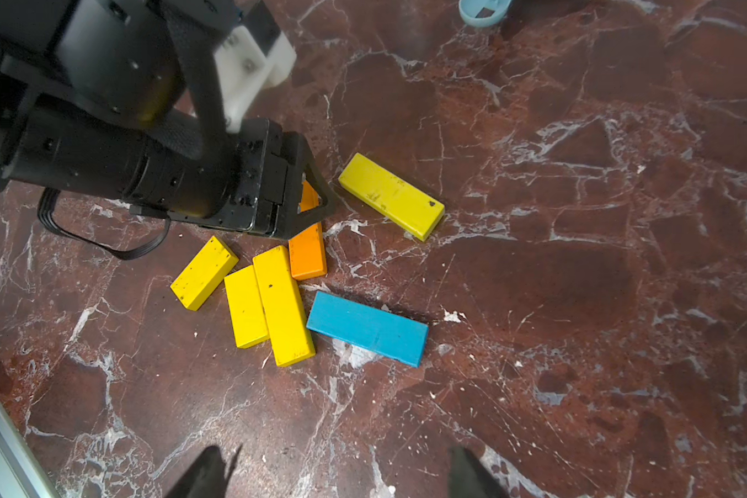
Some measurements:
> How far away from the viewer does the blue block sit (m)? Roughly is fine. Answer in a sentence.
Judging by eye, the blue block is 0.28 m from the camera.
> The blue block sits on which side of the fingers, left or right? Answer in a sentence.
To grasp the blue block, the jaws have to slide right.
